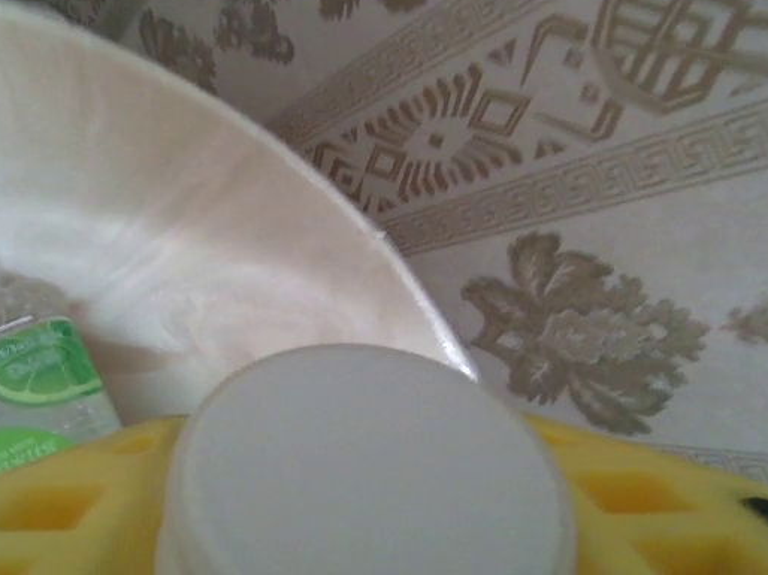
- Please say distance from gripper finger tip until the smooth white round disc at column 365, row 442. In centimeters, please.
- ~2.9 cm
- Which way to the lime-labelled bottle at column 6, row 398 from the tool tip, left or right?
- left
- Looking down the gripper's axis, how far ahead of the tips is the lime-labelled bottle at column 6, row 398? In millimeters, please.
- ~87 mm
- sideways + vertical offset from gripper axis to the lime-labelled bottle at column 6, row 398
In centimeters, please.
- left 11.4 cm, down 7.1 cm
